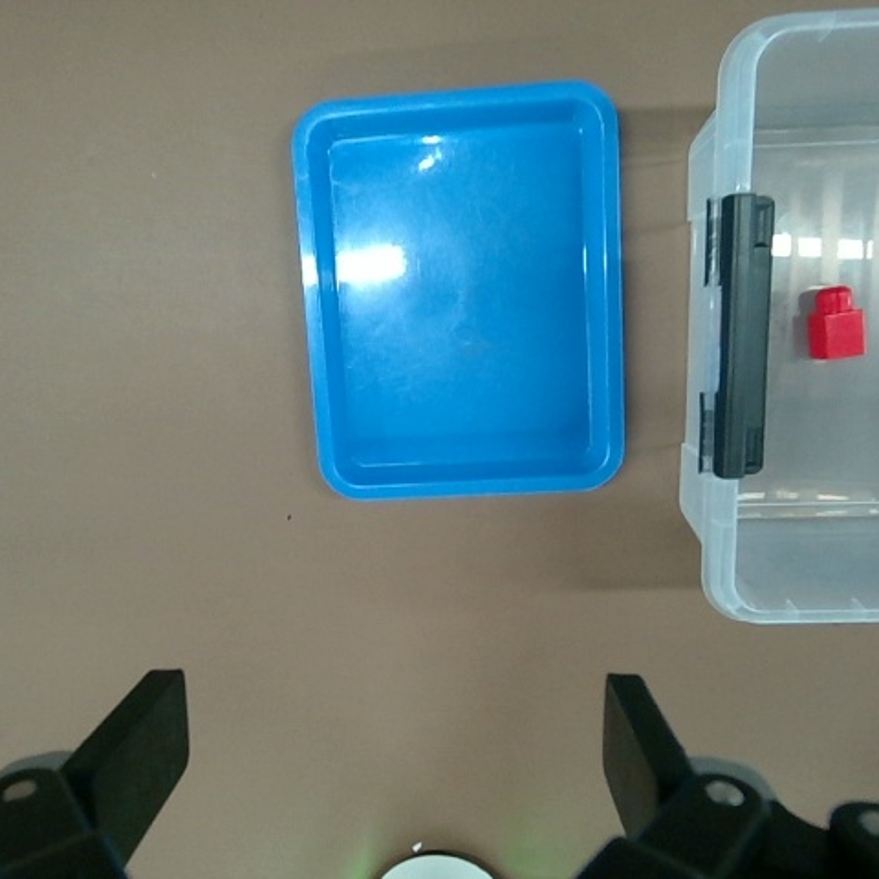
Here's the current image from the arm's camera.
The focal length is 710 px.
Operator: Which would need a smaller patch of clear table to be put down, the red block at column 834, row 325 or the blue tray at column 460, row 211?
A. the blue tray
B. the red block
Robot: B
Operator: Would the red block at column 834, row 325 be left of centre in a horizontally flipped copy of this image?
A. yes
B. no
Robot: A
